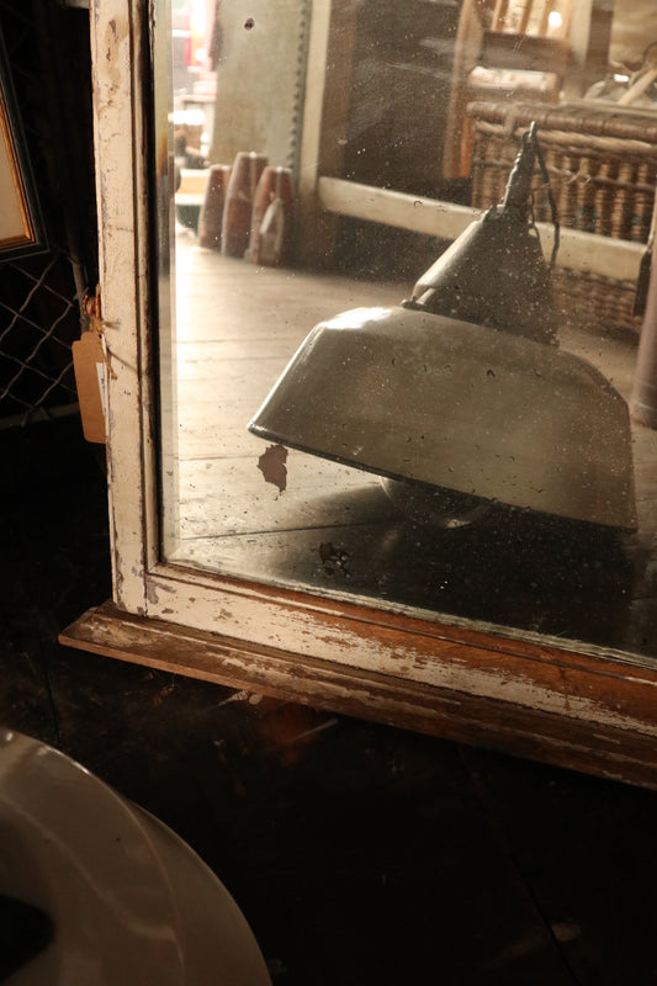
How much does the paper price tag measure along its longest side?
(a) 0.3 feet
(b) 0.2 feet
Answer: a
